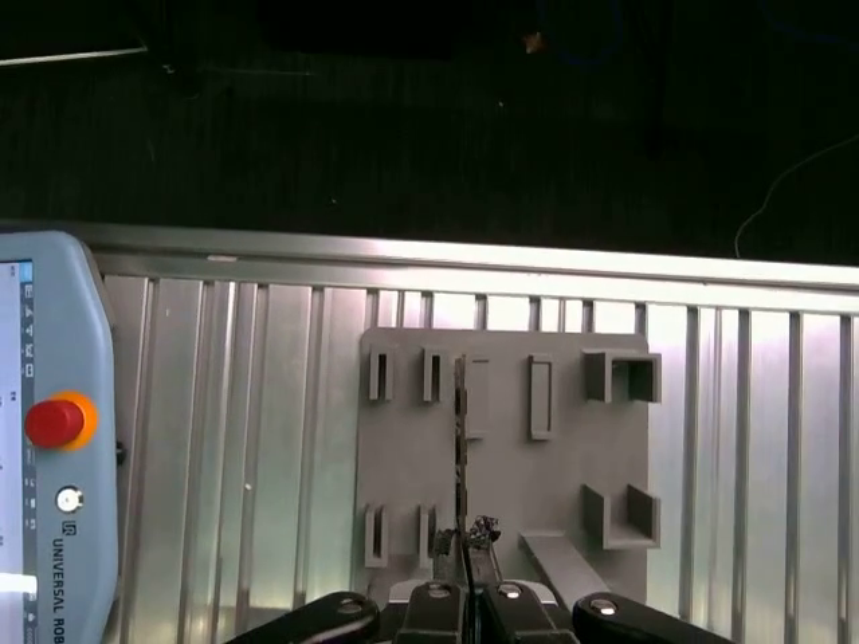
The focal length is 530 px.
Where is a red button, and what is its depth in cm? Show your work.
Position in the image: (55, 421)
Edges: (54, 400), (54, 447)
Span in the image = 447 − 400 = 47 px
Actual span ≈ 2.8 cm
Distance = focal length × actual span ÷ span in the image = 530 × 2.8 ÷ 47 = 31.6 cm
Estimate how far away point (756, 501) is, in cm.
38.8
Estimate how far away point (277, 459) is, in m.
0.378
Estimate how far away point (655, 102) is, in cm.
121.1
